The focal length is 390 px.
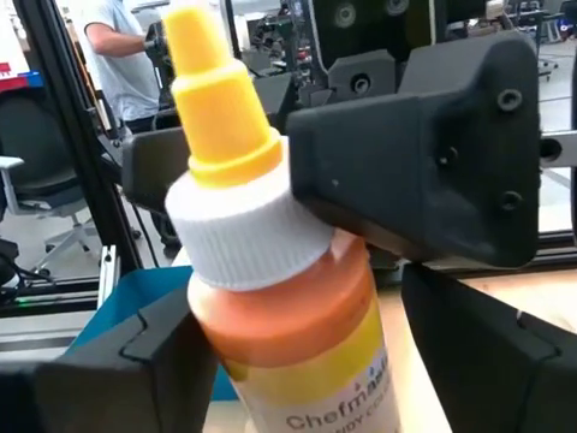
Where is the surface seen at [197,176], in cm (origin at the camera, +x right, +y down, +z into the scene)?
(-1.5, -0.7, 6.6)

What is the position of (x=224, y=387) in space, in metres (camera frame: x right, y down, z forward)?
(-0.066, 0.176, 0.402)

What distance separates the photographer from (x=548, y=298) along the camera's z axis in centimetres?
47.9

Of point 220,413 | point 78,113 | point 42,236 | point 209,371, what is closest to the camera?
point 209,371

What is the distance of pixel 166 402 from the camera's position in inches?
2.50

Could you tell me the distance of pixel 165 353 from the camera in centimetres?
6.2

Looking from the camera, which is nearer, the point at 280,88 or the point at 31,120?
the point at 280,88

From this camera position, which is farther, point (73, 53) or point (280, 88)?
point (73, 53)

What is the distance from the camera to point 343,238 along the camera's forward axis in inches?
2.89

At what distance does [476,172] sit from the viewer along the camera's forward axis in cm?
9.7

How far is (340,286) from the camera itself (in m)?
0.072

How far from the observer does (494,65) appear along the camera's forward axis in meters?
0.094

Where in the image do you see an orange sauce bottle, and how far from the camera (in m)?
(292, 325), 0.069 m

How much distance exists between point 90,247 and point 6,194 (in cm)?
62.9

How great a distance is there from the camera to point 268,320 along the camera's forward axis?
69 mm

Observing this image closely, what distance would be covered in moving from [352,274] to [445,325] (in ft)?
0.090

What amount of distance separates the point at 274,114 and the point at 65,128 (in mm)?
475

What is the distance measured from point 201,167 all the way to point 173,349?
3.1 cm
